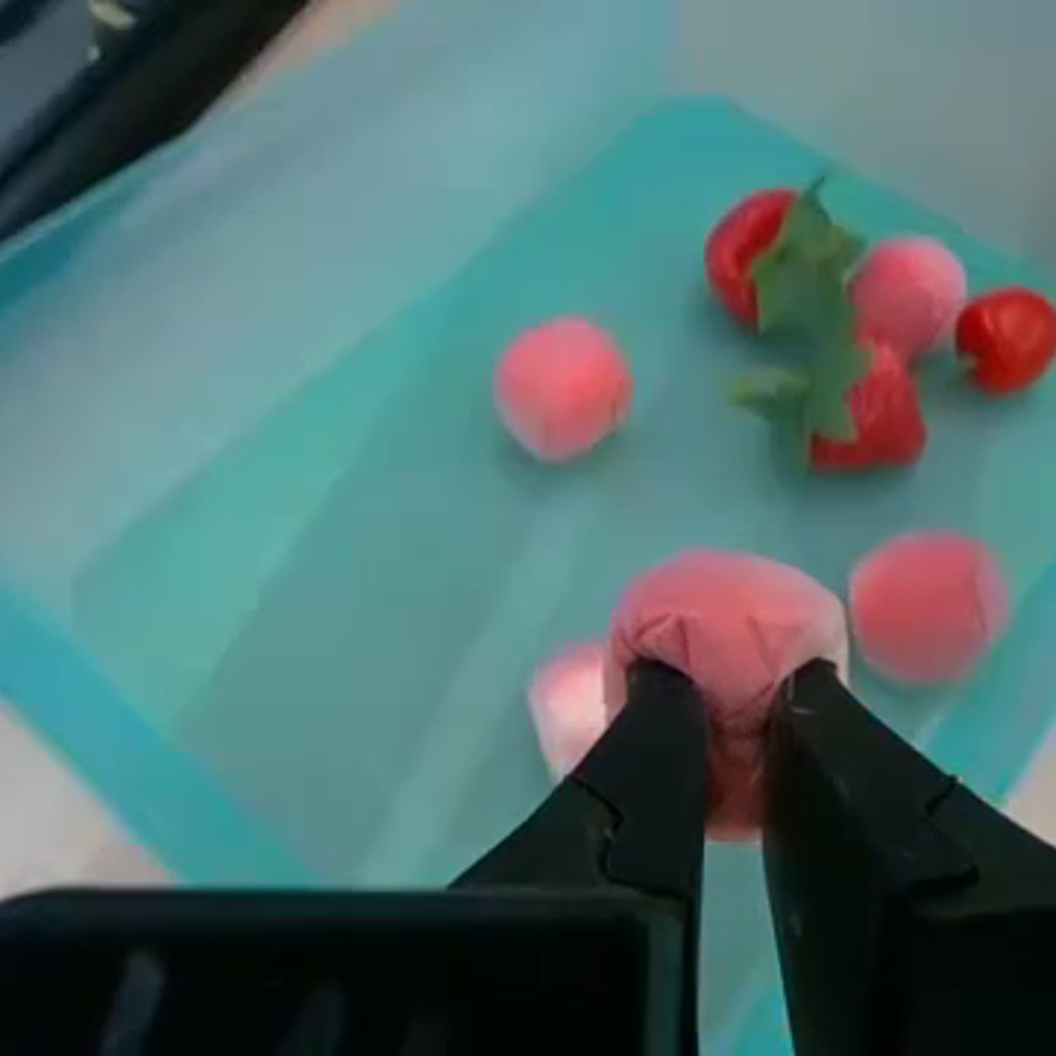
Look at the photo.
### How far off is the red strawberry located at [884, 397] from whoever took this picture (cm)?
That's 21.3 centimetres.

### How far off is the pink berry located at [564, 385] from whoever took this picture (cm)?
That's 21.6 centimetres.

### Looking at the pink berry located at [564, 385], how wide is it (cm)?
I'd estimate 3.2 centimetres.

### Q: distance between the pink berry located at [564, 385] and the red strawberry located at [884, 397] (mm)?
I'd say 72 millimetres.

